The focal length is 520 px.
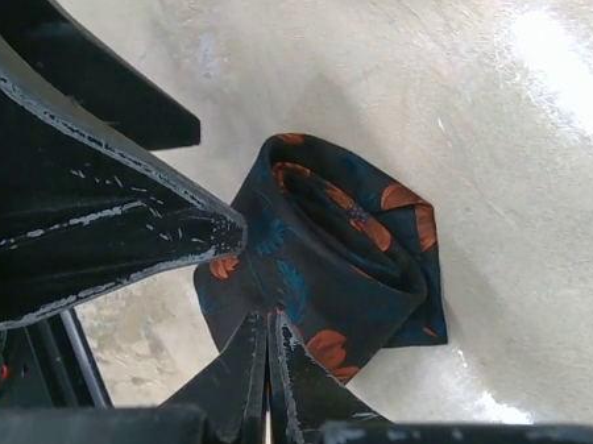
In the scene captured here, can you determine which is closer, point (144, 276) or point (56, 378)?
point (144, 276)

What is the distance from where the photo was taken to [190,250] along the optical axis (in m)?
0.16

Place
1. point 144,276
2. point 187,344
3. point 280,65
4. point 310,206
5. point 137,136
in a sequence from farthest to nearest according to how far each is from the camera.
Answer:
point 187,344 > point 280,65 > point 137,136 > point 310,206 > point 144,276

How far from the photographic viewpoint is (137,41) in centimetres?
31.3

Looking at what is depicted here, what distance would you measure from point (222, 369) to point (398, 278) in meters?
0.10

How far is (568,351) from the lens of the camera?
18.5 centimetres

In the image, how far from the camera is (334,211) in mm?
203

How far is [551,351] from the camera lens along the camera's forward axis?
0.615ft

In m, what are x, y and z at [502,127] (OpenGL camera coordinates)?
(0.078, 0.036, -0.202)

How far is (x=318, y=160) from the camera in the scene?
0.22 metres

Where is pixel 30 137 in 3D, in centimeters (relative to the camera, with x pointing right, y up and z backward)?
(-6.3, 2.0, -12.1)

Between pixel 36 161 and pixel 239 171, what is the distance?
14.7 centimetres

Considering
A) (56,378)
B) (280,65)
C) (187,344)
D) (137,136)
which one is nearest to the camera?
(137,136)

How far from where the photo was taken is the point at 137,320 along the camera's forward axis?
303mm

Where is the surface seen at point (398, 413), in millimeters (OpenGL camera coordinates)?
(43, -81, -216)

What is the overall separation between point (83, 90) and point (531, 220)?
17.8 centimetres

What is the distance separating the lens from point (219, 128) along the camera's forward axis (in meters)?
0.28

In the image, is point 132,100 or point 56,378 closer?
point 132,100

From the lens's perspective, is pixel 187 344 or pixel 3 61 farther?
pixel 187 344

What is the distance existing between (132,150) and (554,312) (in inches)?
6.08

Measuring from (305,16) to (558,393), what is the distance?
194 mm

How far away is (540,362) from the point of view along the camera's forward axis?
189mm

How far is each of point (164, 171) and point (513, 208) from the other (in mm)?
131
